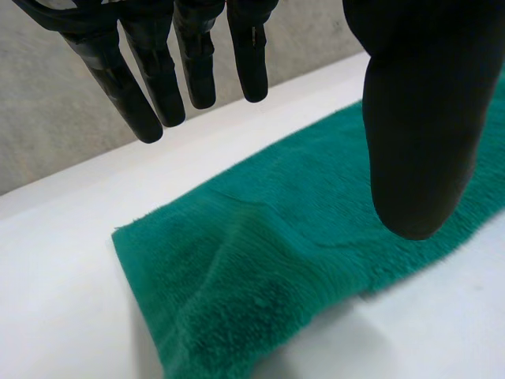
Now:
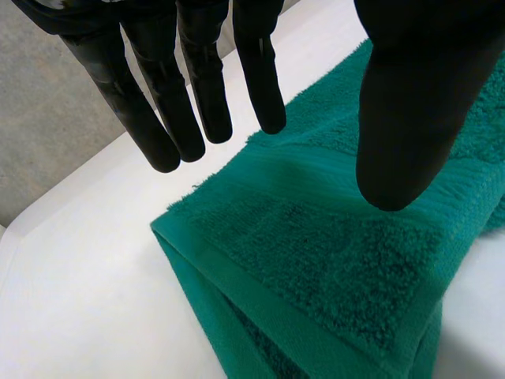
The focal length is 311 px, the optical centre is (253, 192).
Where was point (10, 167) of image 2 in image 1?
[9, 147]
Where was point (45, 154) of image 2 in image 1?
[48, 142]
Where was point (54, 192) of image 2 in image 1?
[46, 182]
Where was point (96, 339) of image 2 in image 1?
[64, 350]
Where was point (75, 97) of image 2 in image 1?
[96, 96]
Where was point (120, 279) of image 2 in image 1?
[104, 289]
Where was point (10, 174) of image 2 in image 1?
[6, 154]
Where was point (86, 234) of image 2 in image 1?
[74, 234]
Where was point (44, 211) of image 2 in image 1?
[31, 198]
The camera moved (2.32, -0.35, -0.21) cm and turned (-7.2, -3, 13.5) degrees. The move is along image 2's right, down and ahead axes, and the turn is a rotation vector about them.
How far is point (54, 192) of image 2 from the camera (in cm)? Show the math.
Match in image 1: (46, 182)
Lens distortion: small
Corrected for the turn = (46, 182) rotated by (7.2, 3, -13.5) degrees = (67, 189)
Parallax in x = 67 - 54 = 13 px
Pixels from centre = 67 - 253 = -186 px
Depth = (focal length * move right - pixels from centre * move ahead) / parallax = (311 * 2.32 - (-186) * (-0.21)) / 13 = (721.52 - 39.06) / 13 = 682.46 / 13 = 52.5 cm
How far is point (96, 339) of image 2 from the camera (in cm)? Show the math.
Match in image 1: (64, 350)
Lens distortion: small
Corrected for the turn = (64, 350) rotated by (7.2, 3, -13.5) degrees = (130, 334)
Parallax in x = 130 - 96 = 34 px
Pixels from centre = 130 - 253 = -123 px
Depth = (focal length * move right - pixels from centre * move ahead) / parallax = (311 * 2.32 - (-123) * (-0.21)) / 34 = (721.52 - 25.83) / 34 = 695.69 / 34 = 20.5 cm
